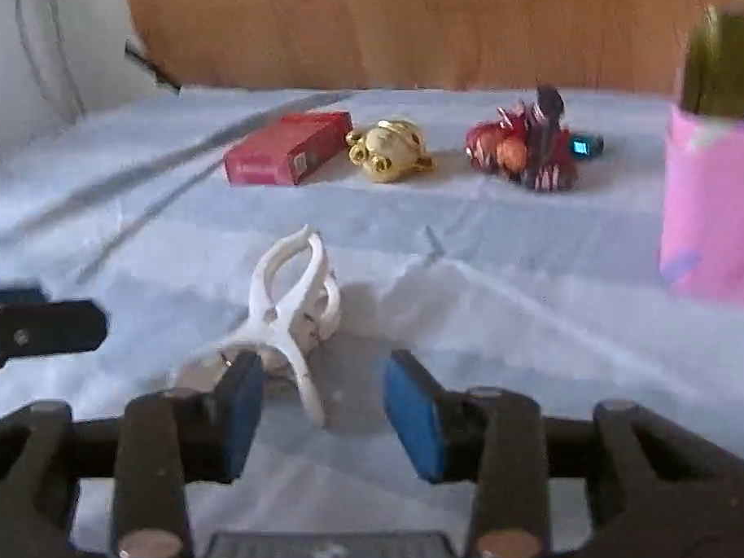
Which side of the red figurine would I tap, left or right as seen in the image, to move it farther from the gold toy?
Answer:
left
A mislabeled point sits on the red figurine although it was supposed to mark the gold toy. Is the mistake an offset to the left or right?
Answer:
right
